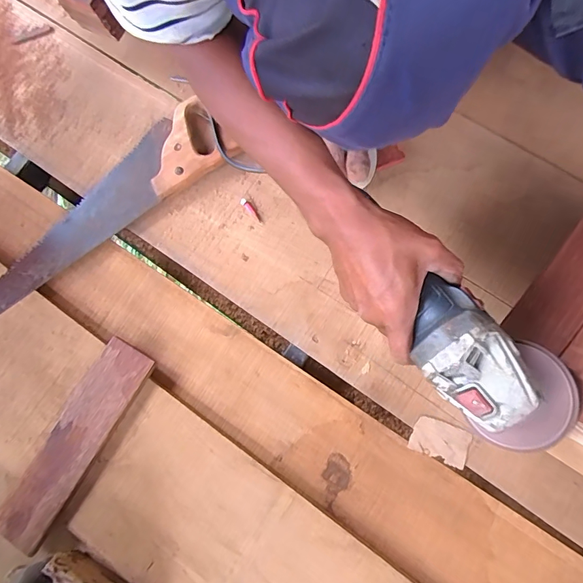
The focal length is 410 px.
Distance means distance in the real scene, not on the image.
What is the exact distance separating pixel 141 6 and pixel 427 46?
0.242 meters

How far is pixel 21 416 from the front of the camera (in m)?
0.508

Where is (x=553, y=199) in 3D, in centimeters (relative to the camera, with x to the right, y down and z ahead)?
(33.4, -11.8, 51.1)

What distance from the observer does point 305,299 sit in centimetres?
52.7

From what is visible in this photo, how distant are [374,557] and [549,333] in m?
0.309

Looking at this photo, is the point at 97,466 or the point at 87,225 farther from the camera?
the point at 87,225

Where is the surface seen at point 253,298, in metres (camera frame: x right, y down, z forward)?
(-0.050, 0.008, 0.533)

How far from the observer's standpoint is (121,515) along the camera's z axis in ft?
1.591

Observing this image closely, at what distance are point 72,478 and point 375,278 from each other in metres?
0.419

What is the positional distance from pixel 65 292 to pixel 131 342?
11.2cm

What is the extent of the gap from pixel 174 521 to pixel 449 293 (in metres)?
0.403

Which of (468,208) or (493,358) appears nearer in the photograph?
(493,358)

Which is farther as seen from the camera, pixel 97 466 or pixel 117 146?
pixel 117 146

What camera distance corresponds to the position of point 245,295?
53.4cm

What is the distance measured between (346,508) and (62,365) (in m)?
0.388

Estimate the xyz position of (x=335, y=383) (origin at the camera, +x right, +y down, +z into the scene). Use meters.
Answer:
(0.061, 0.127, 0.569)

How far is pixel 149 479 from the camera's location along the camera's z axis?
491mm

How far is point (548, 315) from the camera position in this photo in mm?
385

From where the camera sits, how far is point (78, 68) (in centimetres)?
60.6

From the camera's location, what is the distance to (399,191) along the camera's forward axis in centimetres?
53.7

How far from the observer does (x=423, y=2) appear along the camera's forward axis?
14.5cm

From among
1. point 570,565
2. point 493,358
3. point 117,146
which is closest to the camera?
point 493,358

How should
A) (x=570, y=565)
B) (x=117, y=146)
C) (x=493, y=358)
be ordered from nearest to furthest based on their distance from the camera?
(x=493, y=358) < (x=570, y=565) < (x=117, y=146)
